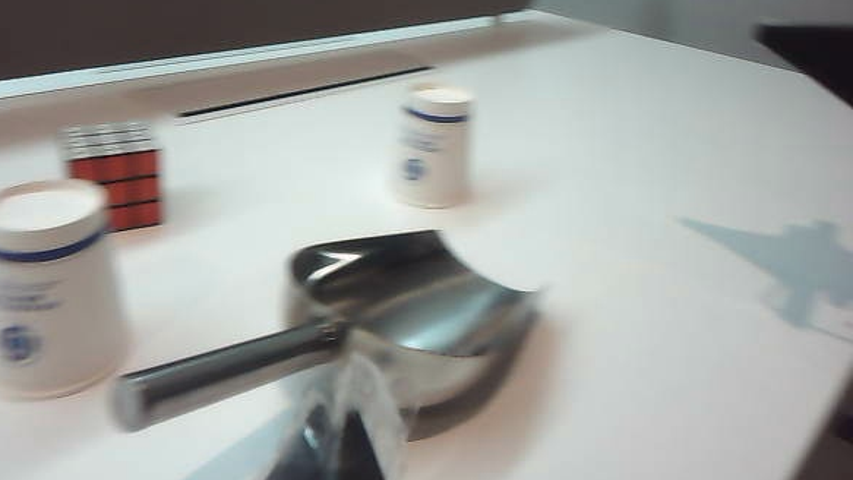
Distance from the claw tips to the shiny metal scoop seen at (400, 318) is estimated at 0.292 m.
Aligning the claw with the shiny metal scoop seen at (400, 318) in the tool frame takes 0.009 m right and 0.186 m down.
